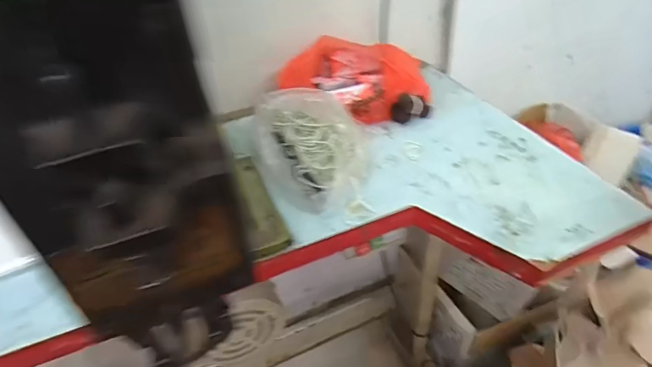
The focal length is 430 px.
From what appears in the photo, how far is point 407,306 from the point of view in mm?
1062

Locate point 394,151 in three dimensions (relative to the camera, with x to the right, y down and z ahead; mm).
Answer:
(100, -46, 633)

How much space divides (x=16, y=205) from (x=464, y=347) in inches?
40.91

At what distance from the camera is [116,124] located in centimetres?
12.5

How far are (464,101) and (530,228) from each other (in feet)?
0.942

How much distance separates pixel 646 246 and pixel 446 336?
24.02 inches

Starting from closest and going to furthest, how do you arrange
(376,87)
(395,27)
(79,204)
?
(79,204) → (376,87) → (395,27)

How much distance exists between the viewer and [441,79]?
2.519 ft

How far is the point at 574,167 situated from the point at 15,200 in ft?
2.023

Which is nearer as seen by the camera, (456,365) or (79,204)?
(79,204)

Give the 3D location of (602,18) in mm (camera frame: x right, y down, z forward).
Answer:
(873, -521, 1359)

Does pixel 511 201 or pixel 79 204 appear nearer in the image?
pixel 79 204

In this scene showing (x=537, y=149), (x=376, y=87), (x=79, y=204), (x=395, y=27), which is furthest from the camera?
(x=395, y=27)

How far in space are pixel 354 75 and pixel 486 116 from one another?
0.774 ft

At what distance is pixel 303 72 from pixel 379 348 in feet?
2.595

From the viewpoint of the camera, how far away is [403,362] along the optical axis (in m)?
1.101

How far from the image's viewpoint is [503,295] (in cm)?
97.0

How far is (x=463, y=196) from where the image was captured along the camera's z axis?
0.556 meters

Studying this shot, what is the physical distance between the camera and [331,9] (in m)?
0.776

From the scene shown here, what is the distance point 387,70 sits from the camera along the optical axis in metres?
0.710

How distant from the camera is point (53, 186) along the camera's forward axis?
5.01 inches

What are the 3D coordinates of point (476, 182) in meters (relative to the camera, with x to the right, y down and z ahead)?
(0.202, -0.001, 0.577)

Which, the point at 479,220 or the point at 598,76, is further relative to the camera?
the point at 598,76
